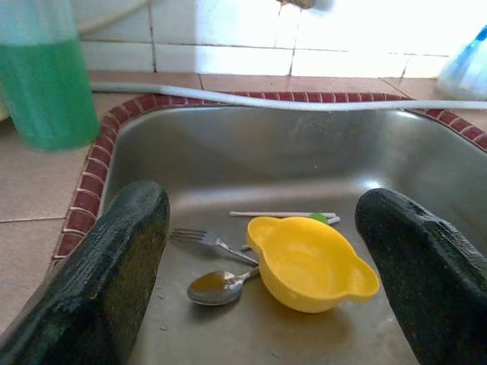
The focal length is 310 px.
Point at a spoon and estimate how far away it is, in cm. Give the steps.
Location: (216, 285)
Opposite edges: (221, 271), (225, 304)
Apparent size = sqrt((225 - 221)**2 + (304 - 271)**2) = 33 px
Physical size ~ 3.5 cm
Depth = focal length * physical size / apparent size = 310 * 3.5 / 33 = 32.9 cm
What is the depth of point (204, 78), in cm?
40.1
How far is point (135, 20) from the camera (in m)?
0.357
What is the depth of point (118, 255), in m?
0.064
